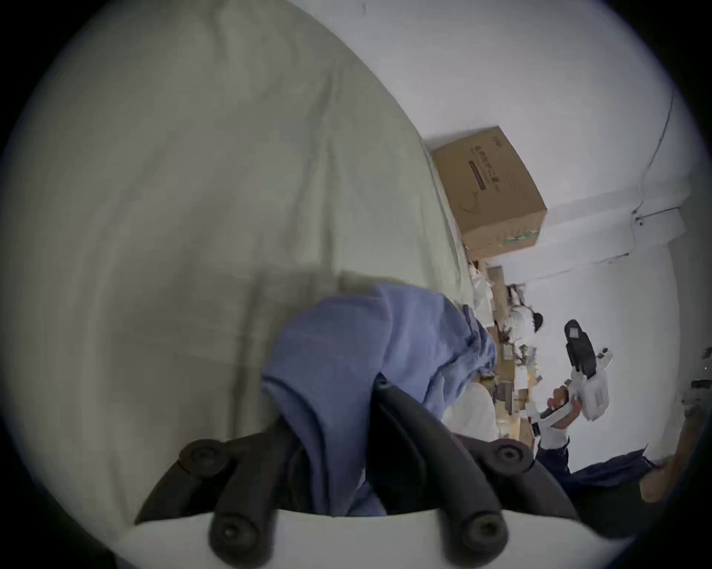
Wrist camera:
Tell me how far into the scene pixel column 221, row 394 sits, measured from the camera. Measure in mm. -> 74
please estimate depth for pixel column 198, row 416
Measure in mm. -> 62
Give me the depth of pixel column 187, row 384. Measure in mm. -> 63
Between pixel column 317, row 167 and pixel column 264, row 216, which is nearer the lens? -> pixel column 264, row 216
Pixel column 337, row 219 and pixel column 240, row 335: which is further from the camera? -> pixel column 337, row 219
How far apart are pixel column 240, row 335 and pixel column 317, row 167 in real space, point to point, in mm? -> 148
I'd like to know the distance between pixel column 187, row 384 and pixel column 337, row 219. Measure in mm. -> 155
